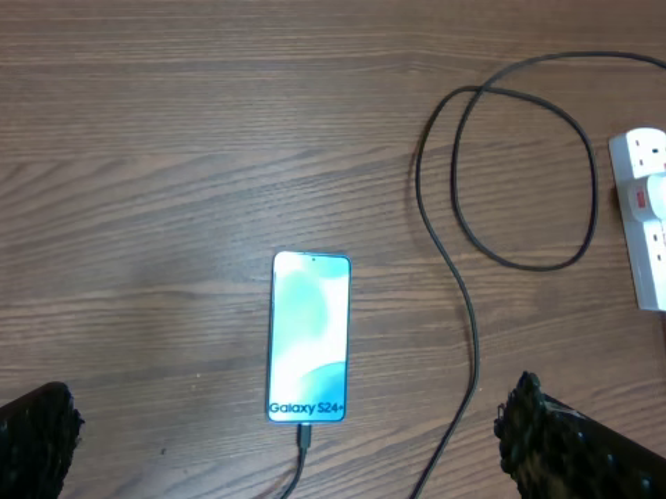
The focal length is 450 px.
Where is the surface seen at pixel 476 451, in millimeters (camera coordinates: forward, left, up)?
(475, -147, -208)

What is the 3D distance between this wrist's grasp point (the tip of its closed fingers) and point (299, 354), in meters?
0.336

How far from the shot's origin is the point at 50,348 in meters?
0.369

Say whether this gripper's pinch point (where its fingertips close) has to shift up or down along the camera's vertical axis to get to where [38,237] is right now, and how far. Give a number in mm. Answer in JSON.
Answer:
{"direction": "up", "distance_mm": 44}

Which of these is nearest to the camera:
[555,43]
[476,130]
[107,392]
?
[107,392]

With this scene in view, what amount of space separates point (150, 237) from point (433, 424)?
0.333m

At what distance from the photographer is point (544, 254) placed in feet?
1.696

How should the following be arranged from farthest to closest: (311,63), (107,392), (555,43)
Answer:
(555,43) > (311,63) > (107,392)

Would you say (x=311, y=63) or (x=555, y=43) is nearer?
(x=311, y=63)

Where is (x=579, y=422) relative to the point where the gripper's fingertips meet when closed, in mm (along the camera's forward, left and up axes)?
(-15, -50, 4)

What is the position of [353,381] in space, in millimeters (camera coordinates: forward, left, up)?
(443, -19, -129)

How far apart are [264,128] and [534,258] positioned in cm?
32.5

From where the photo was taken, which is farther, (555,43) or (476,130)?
(555,43)

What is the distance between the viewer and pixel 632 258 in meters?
0.546

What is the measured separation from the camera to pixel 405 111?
48.4 centimetres

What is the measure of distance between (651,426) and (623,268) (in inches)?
7.16

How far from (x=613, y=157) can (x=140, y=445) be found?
23.37 inches

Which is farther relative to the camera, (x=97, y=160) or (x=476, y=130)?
(x=476, y=130)

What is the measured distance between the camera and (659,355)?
1.803 feet

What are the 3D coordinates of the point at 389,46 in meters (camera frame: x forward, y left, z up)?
(0.485, -0.059, 0.217)

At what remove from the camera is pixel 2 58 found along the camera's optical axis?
0.377 metres

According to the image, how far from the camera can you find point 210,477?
1.306 feet

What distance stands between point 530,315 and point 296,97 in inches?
13.42

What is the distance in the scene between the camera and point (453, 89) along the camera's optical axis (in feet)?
1.648

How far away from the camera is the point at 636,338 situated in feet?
1.779

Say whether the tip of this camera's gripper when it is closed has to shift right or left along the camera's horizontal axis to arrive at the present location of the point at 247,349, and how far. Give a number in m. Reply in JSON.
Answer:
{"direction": "left", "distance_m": 0.072}

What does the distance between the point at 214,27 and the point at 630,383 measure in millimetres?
595
